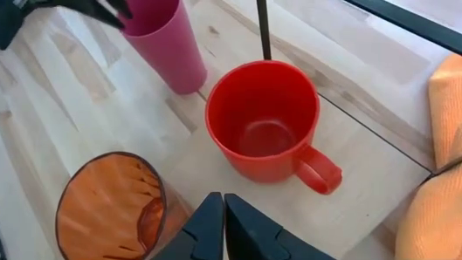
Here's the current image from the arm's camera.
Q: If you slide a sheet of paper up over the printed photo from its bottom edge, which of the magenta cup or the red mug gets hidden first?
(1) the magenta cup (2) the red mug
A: 2
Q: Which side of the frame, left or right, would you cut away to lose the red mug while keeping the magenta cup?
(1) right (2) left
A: 1
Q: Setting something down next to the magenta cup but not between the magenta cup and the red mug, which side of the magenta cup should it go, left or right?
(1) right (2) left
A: 2
